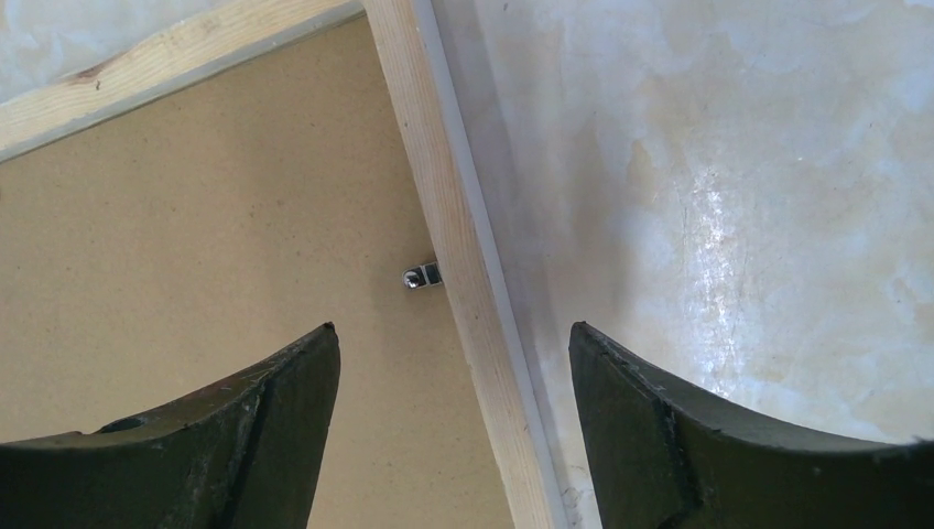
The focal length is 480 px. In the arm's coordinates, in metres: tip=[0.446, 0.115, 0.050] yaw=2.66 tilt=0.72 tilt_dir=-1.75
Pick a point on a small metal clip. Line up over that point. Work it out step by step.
Small metal clip: at (423, 276)
Going straight down, the gripper lands at: (463, 323)
Gap right in the image: about -0.018 m
Gap up in the image: about 0.013 m
Image right, in the arm's axes = (cos(yaw), sin(yaw)) = (cos(2.66), sin(2.66)) = (-0.886, 0.463)
Image up, in the arm's axes = (-sin(yaw), cos(yaw)) = (-0.463, -0.886)
Move = gap right * image right + gap up * image up = -0.018 * (-0.886, 0.463) + 0.013 * (-0.463, -0.886) = (0.010, -0.020) m
Target = tip + move = (0.446, 0.115) + (0.010, -0.020) = (0.456, 0.095) m
Length of the move = sqrt(0.010^2 + (-0.020)^2) = 0.022 m
Lined up to begin with (within 0.02 m)? 0.022 >= 0.02, so no
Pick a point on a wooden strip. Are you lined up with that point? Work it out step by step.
Wooden strip: at (231, 33)
Going straight down, the gripper lands at: (463, 323)
Gap right in the image: about -0.077 m
Gap up in the image: about 0.094 m
Image right, in the arm's axes = (cos(yaw), sin(yaw)) = (cos(2.66), sin(2.66)) = (-0.886, 0.463)
Image up, in the arm's axes = (-sin(yaw), cos(yaw)) = (-0.463, -0.886)
Move = gap right * image right + gap up * image up = -0.077 * (-0.886, 0.463) + 0.094 * (-0.463, -0.886) = (0.025, -0.119) m
Target = tip + move = (0.446, 0.115) + (0.025, -0.119) = (0.471, -0.004) m
Length of the move = sqrt(0.025^2 + (-0.119)^2) = 0.122 m
Lined up (within 0.02 m)? 0.122 >= 0.02, so no
